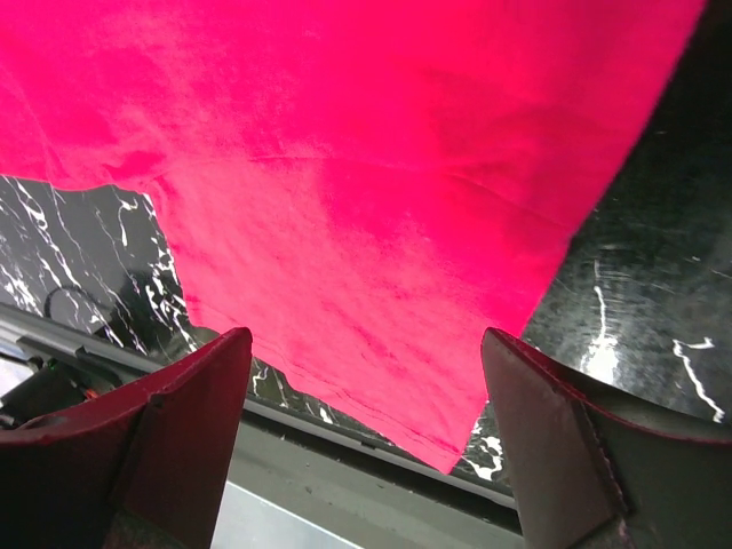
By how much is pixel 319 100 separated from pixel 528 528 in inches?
5.76

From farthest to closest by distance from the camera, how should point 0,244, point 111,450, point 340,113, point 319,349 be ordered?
point 0,244 → point 319,349 → point 340,113 → point 111,450

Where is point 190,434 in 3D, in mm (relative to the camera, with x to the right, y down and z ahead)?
(-40, 34, 98)

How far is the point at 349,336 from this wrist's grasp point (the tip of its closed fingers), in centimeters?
8.0

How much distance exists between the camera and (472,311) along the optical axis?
183 mm

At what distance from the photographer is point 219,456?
116mm

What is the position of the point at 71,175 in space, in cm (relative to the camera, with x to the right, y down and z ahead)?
(-17.5, -6.1, 26.0)

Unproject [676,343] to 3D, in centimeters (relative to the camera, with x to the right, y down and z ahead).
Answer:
(10.3, 2.2, 15.0)

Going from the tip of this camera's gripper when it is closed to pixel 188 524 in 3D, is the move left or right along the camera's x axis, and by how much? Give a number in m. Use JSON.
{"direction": "left", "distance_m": 0.038}

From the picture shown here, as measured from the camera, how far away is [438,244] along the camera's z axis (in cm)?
17.1

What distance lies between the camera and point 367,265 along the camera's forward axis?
0.640ft

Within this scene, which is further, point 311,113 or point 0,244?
point 0,244

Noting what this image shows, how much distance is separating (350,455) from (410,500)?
5.0 cm

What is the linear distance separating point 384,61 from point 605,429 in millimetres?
121

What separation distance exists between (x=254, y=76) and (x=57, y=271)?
0.311m

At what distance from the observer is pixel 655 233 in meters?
0.134

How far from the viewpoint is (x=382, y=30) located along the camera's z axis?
0.136 m

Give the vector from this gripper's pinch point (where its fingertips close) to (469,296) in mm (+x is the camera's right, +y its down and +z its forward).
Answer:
(41, -12, 30)

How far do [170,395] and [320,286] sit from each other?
131 millimetres

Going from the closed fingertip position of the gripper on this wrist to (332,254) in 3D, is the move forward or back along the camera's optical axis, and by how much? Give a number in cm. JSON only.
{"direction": "forward", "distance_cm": 5.2}

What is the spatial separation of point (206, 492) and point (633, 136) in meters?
0.145

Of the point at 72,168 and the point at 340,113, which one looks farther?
the point at 72,168

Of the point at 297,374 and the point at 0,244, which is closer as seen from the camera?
the point at 297,374

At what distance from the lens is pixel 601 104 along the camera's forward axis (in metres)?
0.121

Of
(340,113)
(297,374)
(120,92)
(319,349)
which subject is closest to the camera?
(340,113)

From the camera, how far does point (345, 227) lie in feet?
0.617

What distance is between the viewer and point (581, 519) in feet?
0.264
